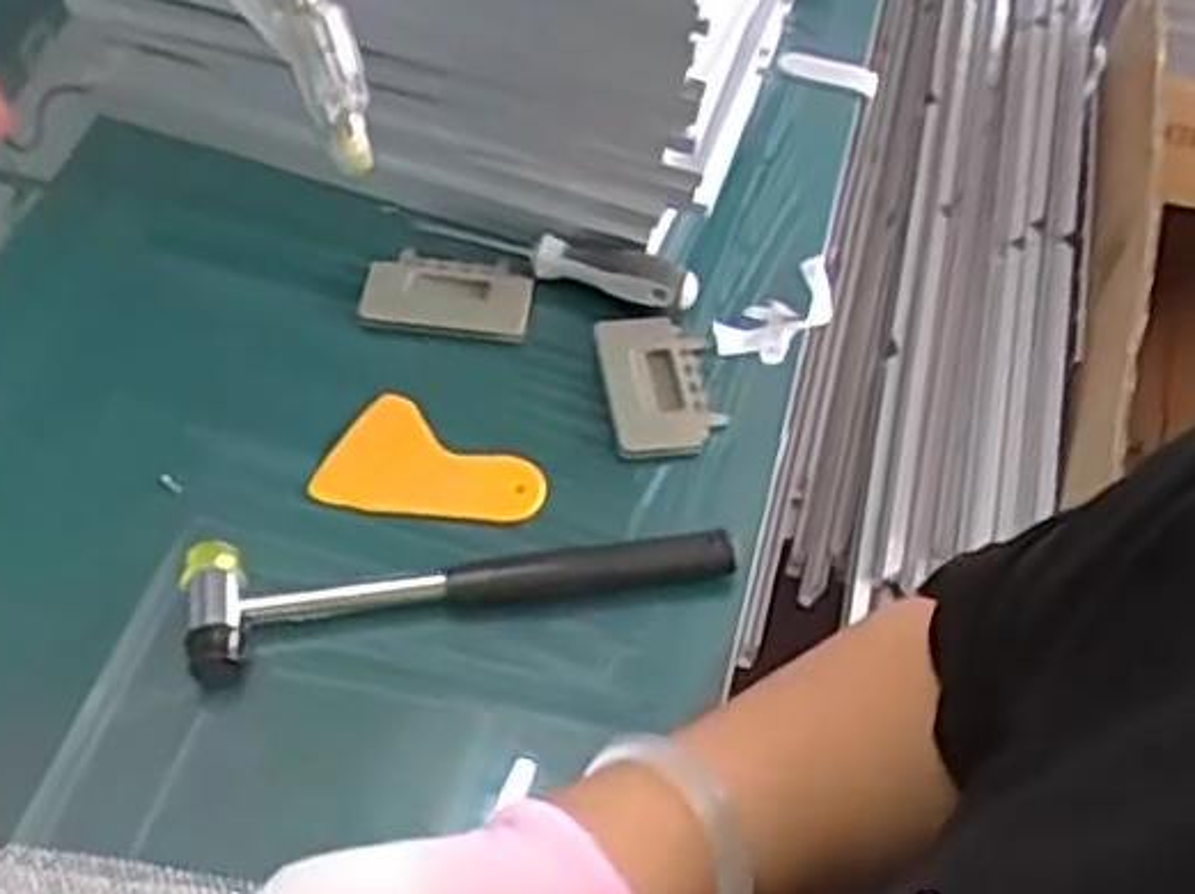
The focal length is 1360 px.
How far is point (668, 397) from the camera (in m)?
0.684
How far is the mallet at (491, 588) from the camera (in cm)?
61.1
